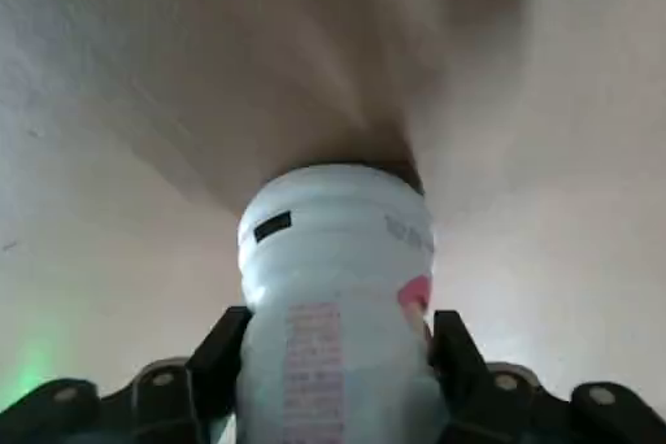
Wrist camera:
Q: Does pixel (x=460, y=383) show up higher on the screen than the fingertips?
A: Nope.
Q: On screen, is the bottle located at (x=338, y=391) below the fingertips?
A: Yep.
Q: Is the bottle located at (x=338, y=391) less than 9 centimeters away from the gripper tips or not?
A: Yep.
